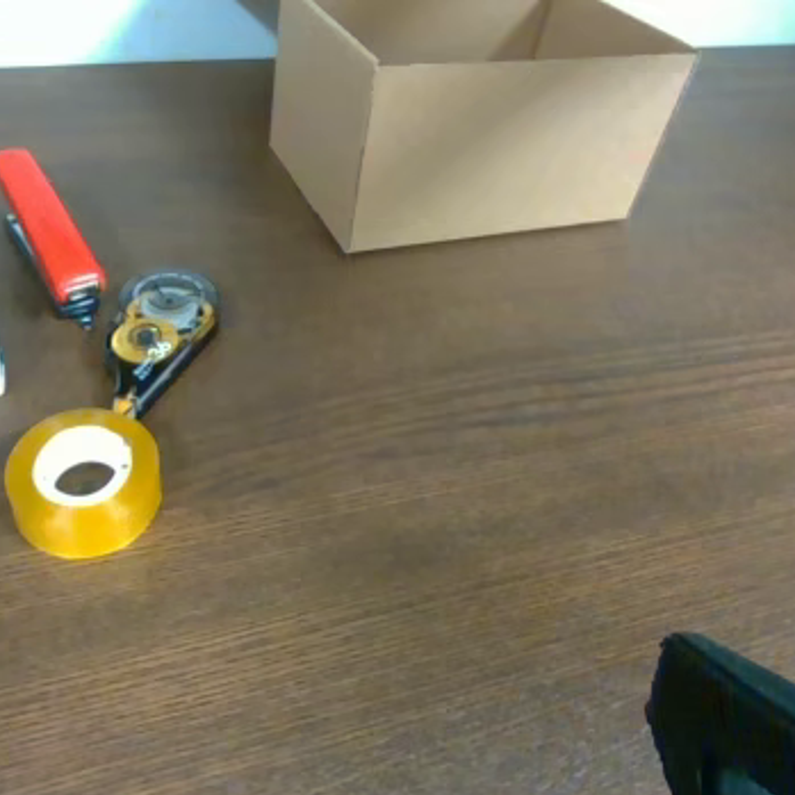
Along the approach vector, what's the offset from the TCP to the yellow tape roll?
168 mm

Lateral offset direction of the yellow tape roll relative to the TCP: left or right?
left

